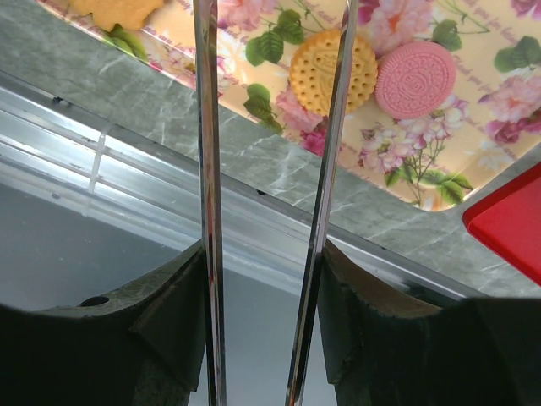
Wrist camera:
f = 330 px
- Which way should I push the golden embossed cookie at pixel (313,68) to get it farther from the pink cookie at pixel (418,72): right or left, from the camera's view? Format: JSON
- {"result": "left"}
- Someone told to hand over the left one of the pink cookie at pixel (418,72) and the golden embossed cookie at pixel (313,68), as seen in this photo, gives the pink cookie at pixel (418,72). Was that wrong? Format: JSON
- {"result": "yes"}
- Bucketing x into two bins where bin 0 is the left half, which does the part of the tray at pixel (433,160) fall in, column 0 or column 1? Format: JSON
- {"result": "column 1"}
